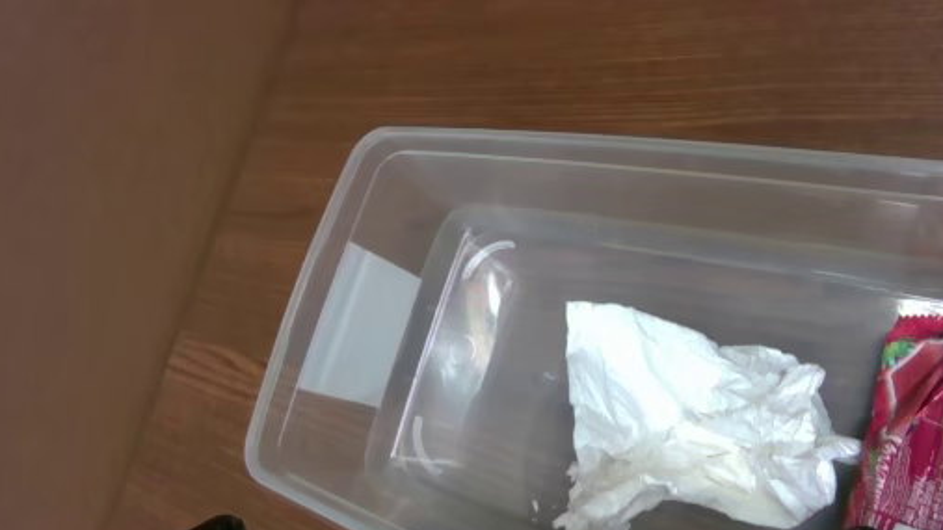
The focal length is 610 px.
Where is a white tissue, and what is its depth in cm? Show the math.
Position in the image: (702, 430)
Endpoints: (575, 431), (857, 448)
Span in pixels = sqrt((857 - 575)^2 + (448 - 431)^2) = 283 px
Physical span ≈ 12.2 cm
Distance = focal length * physical span / span in pixels = 610 * 12.2 / 283 = 26.3 cm
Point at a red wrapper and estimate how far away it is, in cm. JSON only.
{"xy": [938, 350], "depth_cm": 25.3}
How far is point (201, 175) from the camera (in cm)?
50.3
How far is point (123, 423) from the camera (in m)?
0.483
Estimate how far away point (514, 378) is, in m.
0.355
